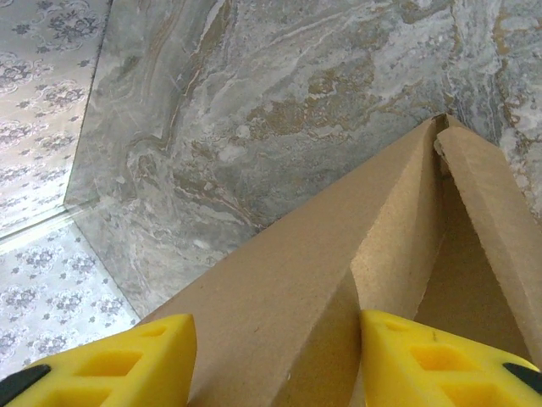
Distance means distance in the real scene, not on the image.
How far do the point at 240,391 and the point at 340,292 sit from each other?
3.7 centimetres

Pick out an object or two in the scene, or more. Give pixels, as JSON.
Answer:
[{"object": "doubled cardboard wall", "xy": [288, 297]}]

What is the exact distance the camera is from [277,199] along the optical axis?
0.304 metres

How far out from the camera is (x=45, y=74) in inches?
14.54

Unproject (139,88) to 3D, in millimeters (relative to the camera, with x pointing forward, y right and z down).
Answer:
(366, -148, -128)

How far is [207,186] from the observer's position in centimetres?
36.4

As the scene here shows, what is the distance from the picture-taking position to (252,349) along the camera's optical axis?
0.309 ft

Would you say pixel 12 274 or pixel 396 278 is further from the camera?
pixel 12 274

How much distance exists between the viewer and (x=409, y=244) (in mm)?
134

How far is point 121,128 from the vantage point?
430mm

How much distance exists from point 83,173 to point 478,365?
648 millimetres

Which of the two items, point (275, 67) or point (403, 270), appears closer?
point (403, 270)

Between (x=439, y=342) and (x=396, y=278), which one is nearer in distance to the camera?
(x=439, y=342)

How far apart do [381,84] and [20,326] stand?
0.796 m

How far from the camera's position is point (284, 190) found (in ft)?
0.960

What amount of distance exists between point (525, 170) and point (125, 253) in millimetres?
621

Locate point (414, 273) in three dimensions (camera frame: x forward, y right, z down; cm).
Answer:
(13.6, 5.9, 2.9)

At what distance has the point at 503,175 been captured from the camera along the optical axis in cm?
15.3
